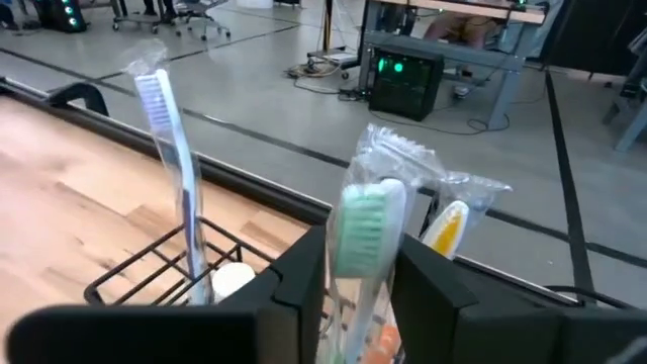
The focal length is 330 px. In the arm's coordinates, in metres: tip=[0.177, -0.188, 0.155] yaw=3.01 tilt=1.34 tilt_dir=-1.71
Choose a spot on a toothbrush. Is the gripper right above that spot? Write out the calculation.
Toothbrush: at (443, 236)
Spot straight below the gripper: below the image
Error right in the image ≈ 0.038 m
Error up in the image ≈ 0.016 m
Image right, in the arm's axes = (cos(yaw), sin(yaw)) = (cos(3.01), sin(3.01)) = (-0.991, 0.131)
Image up, in the arm's axes = (-sin(yaw), cos(yaw)) = (-0.131, -0.991)
Move = error right * image right + error up * image up = 0.038 * (-0.991, 0.131) + 0.016 * (-0.131, -0.991) = (-0.040, -0.011) m
New position = tip + move = (0.177, -0.188) + (-0.040, -0.011) = (0.137, -0.199) m
Distance to move = sqrt((-0.040)^2 + (-0.011)^2) = 0.041 m
Lined up (within 0.02 m)? 0.041 >= 0.02, so no
